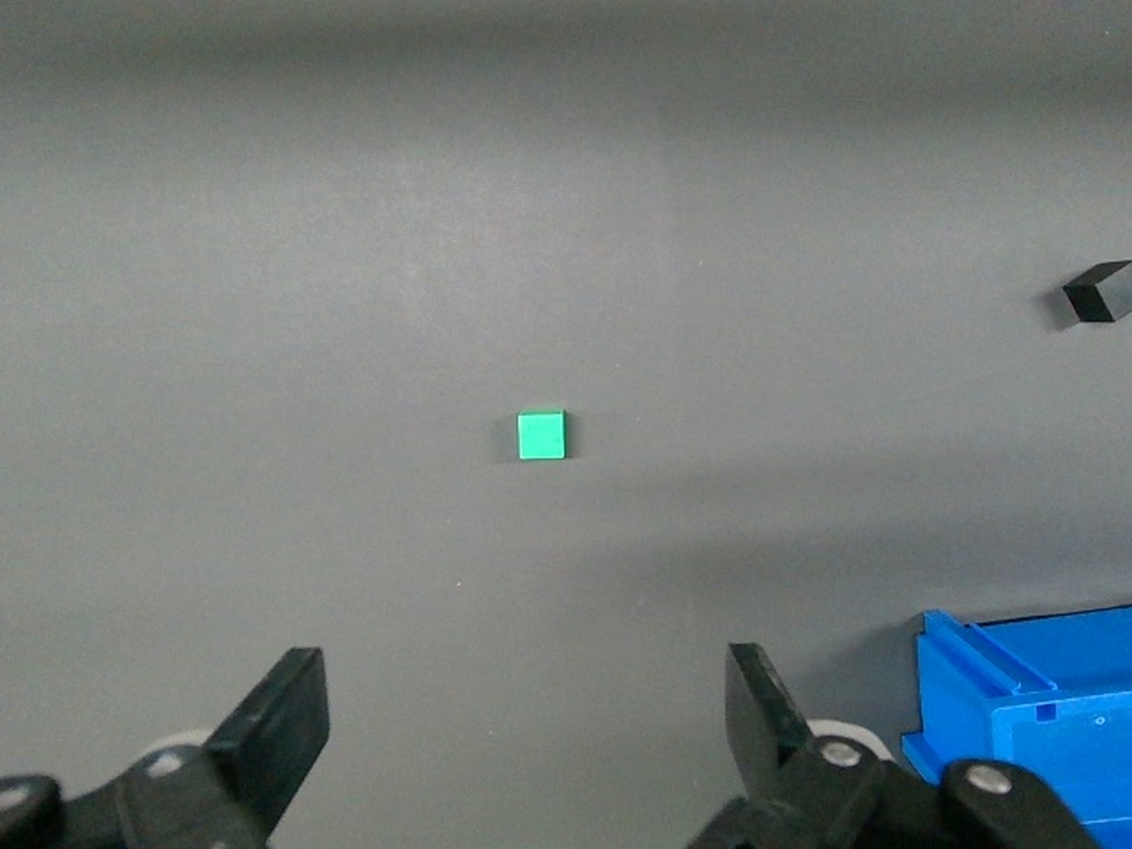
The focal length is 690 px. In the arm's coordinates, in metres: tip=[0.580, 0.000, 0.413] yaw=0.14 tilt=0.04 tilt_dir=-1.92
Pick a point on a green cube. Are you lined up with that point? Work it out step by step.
Green cube: pixel (540, 425)
Where the gripper would land: (570, 442)
Offset right in the image ≈ -0.023 m
Offset up in the image ≈ 0.018 m
Image right, in the arm's axes = (cos(yaw), sin(yaw)) = (cos(0.14), sin(0.14)) = (0.990, 0.140)
Image up, in the arm's axes = (-sin(yaw), cos(yaw)) = (-0.140, 0.990)
Move = offset right × image right + offset up × image up = -0.023 × (0.990, 0.140) + 0.018 × (-0.140, 0.990) = (-0.025, 0.015) m
New position = tip + move = (0.580, 0.000) + (-0.025, 0.015) = (0.555, 0.015) m
Length of the move = √((-0.025)² + 0.015²) = 0.029 m
Lined up (within 0.02 m)? 0.029 ≥ 0.02, so no
